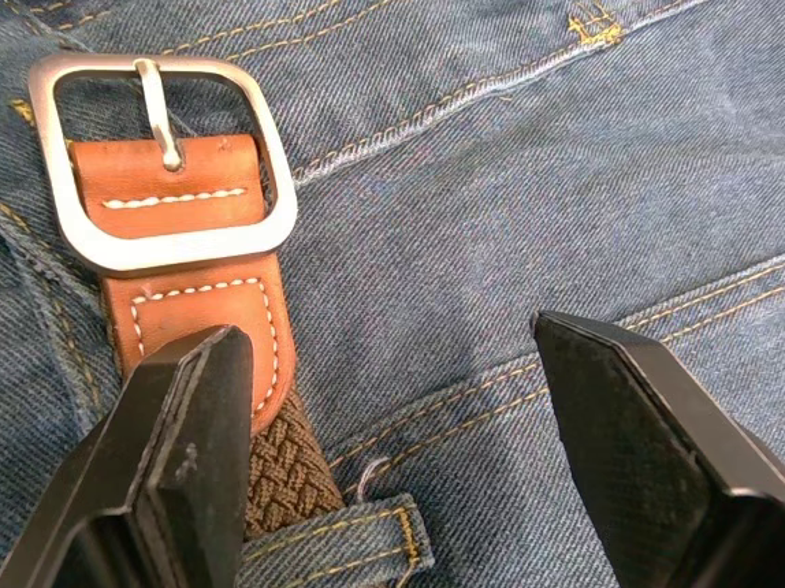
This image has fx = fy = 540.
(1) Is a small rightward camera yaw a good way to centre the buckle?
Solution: no
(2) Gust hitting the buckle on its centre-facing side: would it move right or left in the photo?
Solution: left
